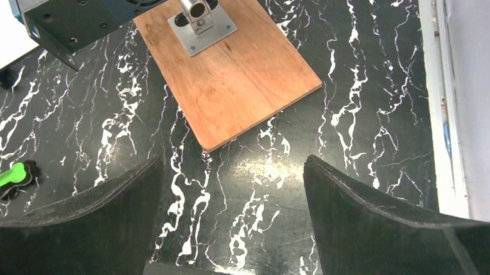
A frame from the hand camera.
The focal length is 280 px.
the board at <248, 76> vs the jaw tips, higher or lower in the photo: higher
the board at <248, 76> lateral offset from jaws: 3.2cm to the right
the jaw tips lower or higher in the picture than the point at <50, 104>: lower
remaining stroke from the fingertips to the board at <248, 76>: 28.3cm
